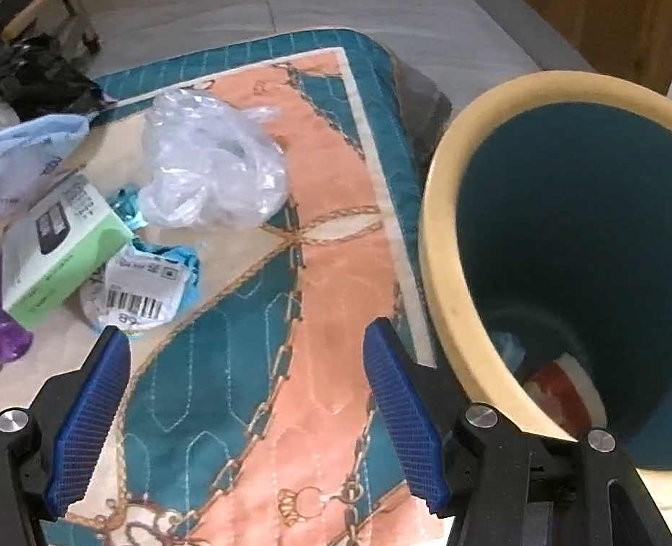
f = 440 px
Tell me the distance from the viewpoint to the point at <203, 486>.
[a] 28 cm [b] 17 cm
[b]
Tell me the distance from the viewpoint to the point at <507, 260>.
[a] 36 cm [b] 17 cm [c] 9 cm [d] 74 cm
[a]
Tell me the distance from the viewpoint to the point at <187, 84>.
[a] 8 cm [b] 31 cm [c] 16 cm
[b]
